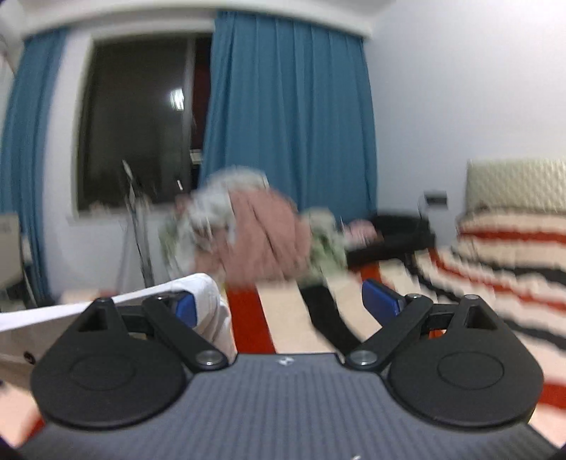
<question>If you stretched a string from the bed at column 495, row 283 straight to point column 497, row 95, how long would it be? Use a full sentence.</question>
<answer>Measured in 3D, the distance from the bed at column 495, row 283 to point column 497, row 95 is 1.08 m.</answer>
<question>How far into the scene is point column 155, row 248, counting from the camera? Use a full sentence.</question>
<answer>Point column 155, row 248 has a depth from the camera of 1.57 m.</answer>
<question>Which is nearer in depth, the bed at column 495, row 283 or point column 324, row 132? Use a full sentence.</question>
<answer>Between the bed at column 495, row 283 and point column 324, row 132, the one closer to the camera is the bed at column 495, row 283.</answer>
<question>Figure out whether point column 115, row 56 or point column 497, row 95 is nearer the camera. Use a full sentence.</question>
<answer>Of point column 497, row 95 and point column 115, row 56, the lower depth value goes to point column 497, row 95.</answer>
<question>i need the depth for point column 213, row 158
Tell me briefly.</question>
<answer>The depth of point column 213, row 158 is 1.69 m.</answer>
